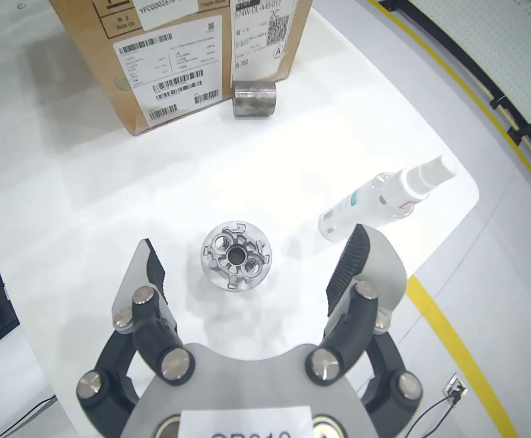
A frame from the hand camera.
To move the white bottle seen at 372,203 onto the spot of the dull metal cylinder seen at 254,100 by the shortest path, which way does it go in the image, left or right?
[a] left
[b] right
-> a
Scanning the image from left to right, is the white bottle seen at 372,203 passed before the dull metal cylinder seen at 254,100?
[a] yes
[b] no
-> b
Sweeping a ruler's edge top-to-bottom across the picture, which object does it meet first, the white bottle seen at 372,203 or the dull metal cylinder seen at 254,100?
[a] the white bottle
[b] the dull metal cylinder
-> b
